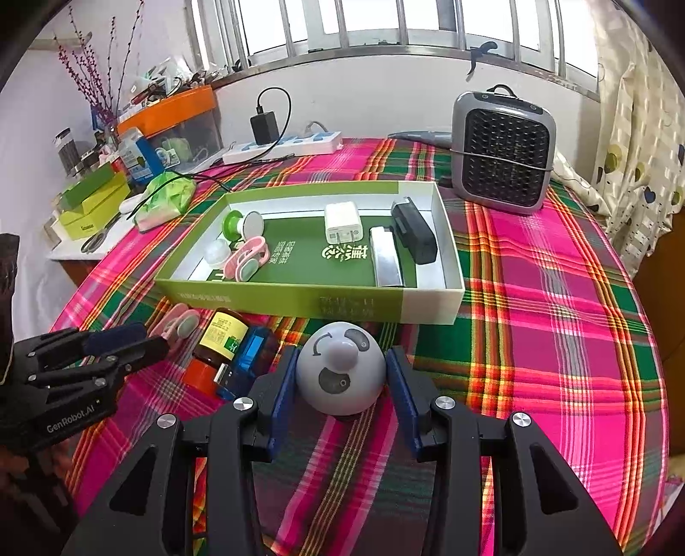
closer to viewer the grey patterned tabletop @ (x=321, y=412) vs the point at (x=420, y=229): no grey patterned tabletop in this image
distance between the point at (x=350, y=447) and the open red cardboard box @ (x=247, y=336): open red cardboard box not found
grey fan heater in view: yes
